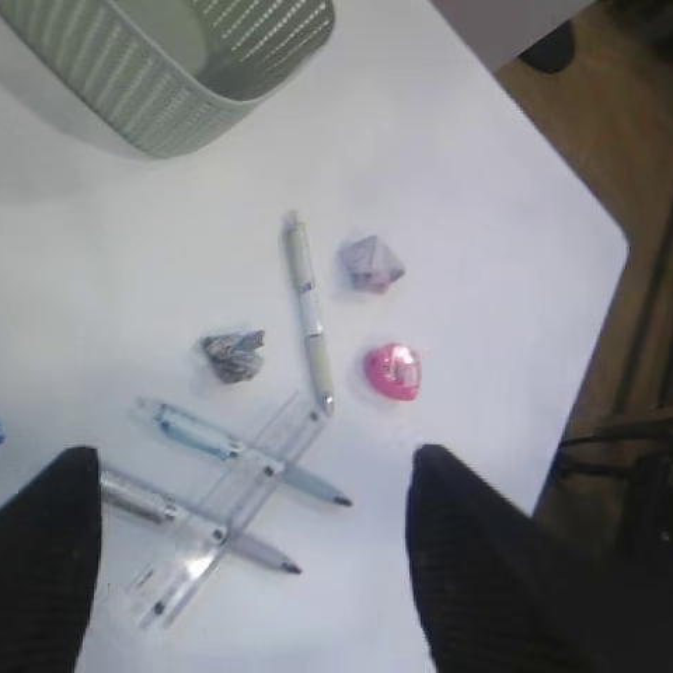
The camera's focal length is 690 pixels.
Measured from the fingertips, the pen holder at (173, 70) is 0.291 metres away.
